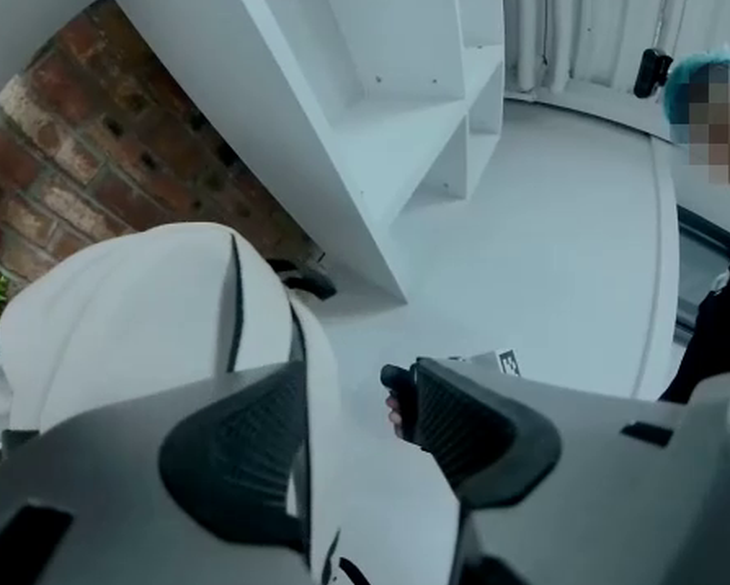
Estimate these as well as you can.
- What's the z-distance of the surface at <485, 92> from the camera?
[a] 277 mm
[b] 520 mm
- [b]
- Report the point-to-point distance between the surface at <485, 92> and the surface at <570, 203>.
[a] 321 mm
[b] 1198 mm
[c] 620 mm
[d] 2312 mm
- [c]
- depth check: the surface at <173, 183> vs the surface at <345, 254>, which is farther
[a] the surface at <345, 254>
[b] the surface at <173, 183>
- [a]
- Depth of the surface at <471, 260> from the viewer?
[a] 409 mm
[b] 193 mm
[c] 866 mm
- [c]
